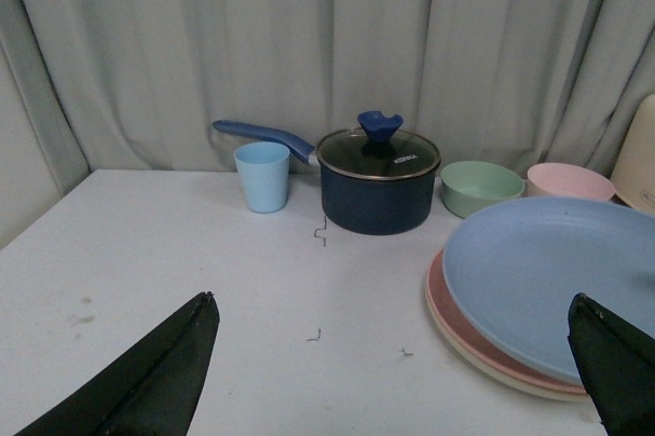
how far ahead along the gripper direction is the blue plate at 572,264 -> approximately 30.1 cm
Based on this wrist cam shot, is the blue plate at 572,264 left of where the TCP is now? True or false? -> false
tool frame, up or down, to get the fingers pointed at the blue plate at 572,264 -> down
